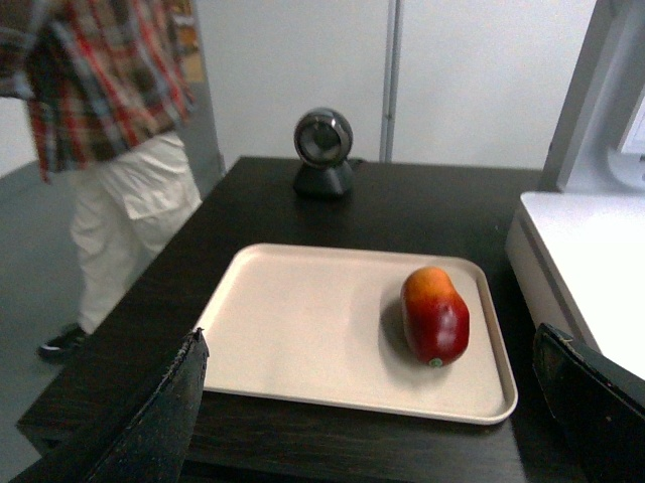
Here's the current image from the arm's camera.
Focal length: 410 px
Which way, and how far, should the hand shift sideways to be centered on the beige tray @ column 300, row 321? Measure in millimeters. left by 42 mm
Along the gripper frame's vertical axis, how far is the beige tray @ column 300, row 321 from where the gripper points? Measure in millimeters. down by 214 mm
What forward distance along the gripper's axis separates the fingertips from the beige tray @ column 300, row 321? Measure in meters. 0.257 m
